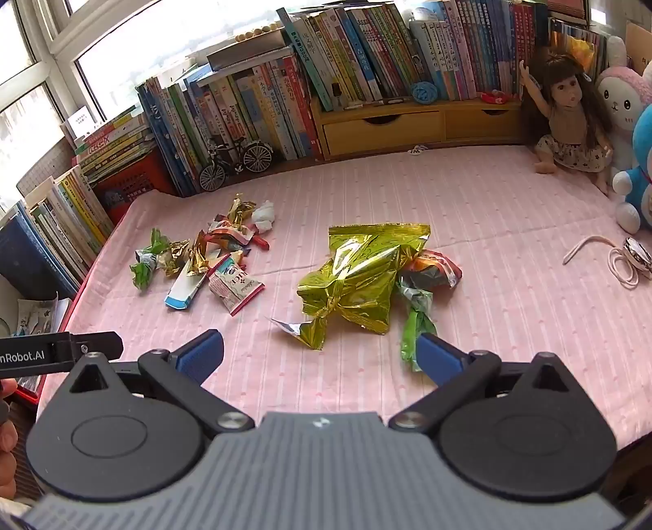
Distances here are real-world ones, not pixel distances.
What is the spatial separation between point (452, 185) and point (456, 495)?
50.5 centimetres

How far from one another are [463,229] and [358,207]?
17.0cm

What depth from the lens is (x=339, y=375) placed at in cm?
30.8

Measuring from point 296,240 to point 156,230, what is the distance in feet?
0.888

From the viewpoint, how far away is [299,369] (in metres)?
0.322

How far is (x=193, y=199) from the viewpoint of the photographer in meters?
0.647

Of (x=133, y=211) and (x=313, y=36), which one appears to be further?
(x=133, y=211)

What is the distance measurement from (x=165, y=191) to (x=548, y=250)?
0.770m

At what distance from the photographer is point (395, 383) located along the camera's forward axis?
0.288m

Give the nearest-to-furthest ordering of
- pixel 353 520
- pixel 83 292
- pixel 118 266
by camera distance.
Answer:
pixel 353 520, pixel 83 292, pixel 118 266

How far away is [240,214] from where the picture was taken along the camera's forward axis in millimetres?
512

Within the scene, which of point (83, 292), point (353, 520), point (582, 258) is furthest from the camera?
point (83, 292)

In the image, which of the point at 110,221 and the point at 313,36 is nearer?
the point at 313,36

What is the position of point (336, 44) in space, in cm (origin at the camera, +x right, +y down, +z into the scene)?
(2.8, -42.2, 49.2)

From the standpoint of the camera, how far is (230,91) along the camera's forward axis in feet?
1.768

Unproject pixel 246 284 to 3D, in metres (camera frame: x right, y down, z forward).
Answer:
(-0.104, 0.034, 0.407)

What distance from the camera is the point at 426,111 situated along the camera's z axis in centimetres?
52.0

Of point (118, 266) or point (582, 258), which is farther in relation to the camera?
point (118, 266)

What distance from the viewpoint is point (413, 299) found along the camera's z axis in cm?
30.1

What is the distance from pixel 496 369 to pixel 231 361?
1.083ft

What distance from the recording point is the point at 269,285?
0.413 m

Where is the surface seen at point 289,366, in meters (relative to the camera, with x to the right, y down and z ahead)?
(-0.037, 0.120, 0.327)

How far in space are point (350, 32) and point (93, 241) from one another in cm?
75.0
